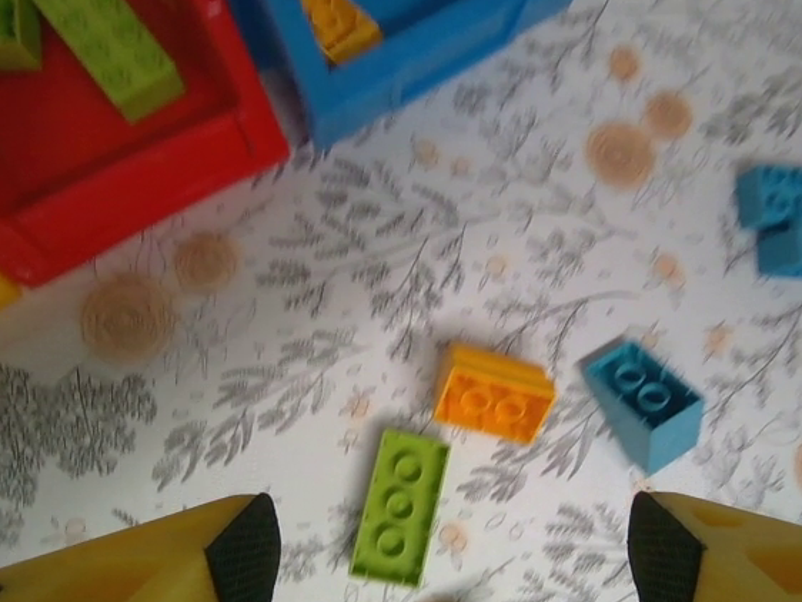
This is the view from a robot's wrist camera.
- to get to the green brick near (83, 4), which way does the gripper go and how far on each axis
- It's 16.4 centimetres to the left, 9.0 centimetres up and 21.1 centimetres forward.
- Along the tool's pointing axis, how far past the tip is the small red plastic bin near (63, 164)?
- 18.6 centimetres more.
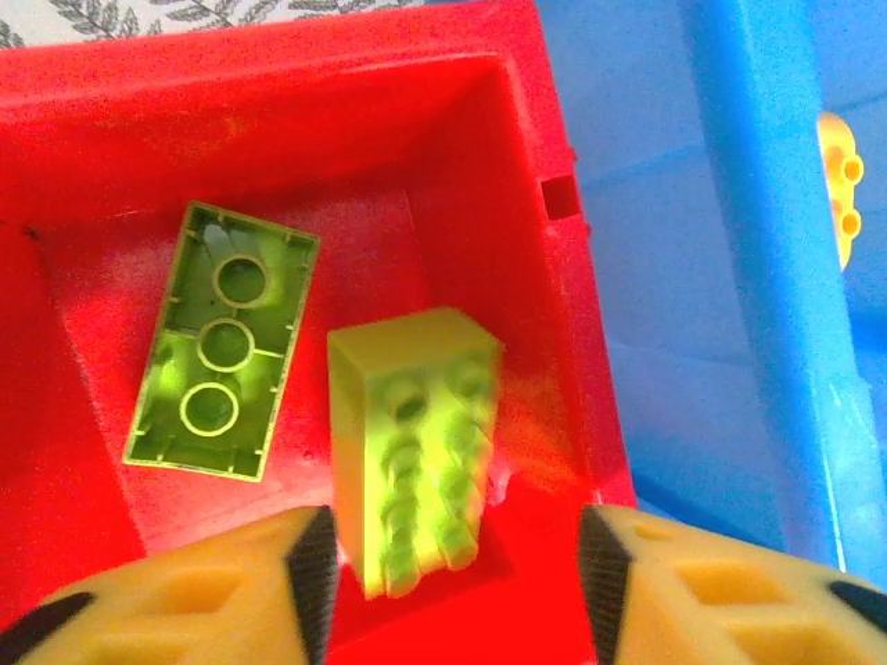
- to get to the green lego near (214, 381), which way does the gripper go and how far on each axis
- It's 5.8 centimetres to the left, 0.5 centimetres up and 4.1 centimetres forward.
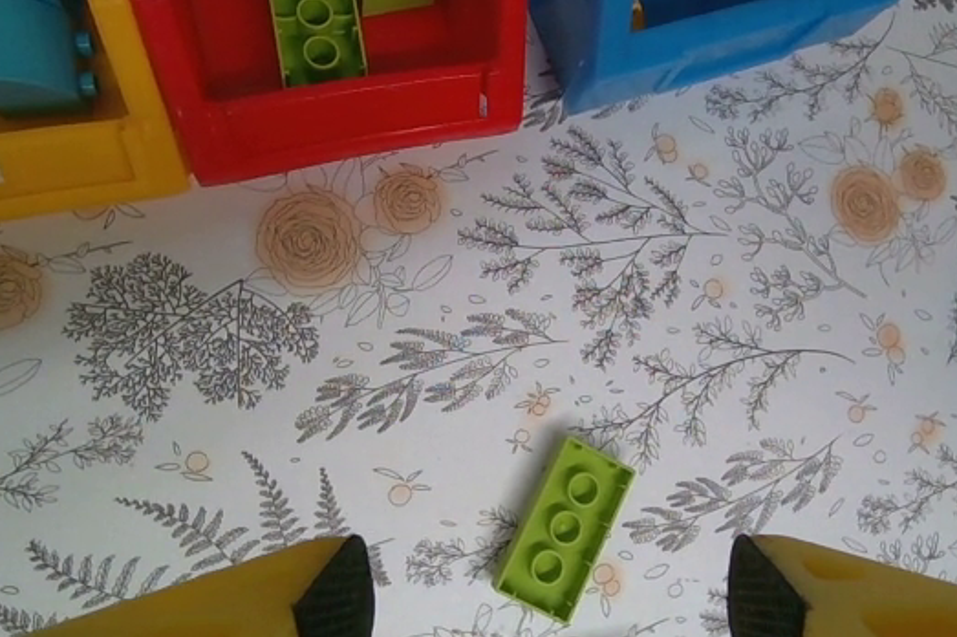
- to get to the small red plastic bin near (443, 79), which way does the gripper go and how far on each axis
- It's 3.6 centimetres to the left, 3.4 centimetres up and 19.5 centimetres forward.
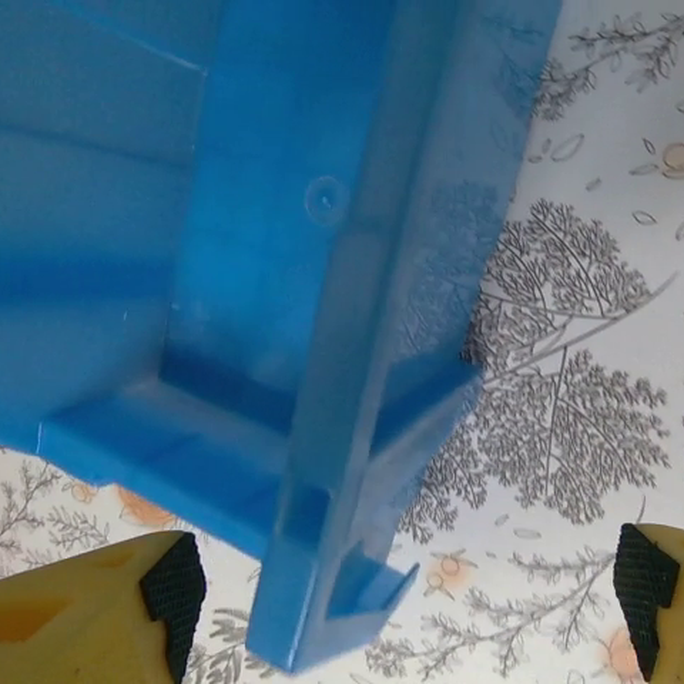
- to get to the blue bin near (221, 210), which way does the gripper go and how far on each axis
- It's 7.1 centimetres to the left, 2.6 centimetres up and 15.2 centimetres forward.
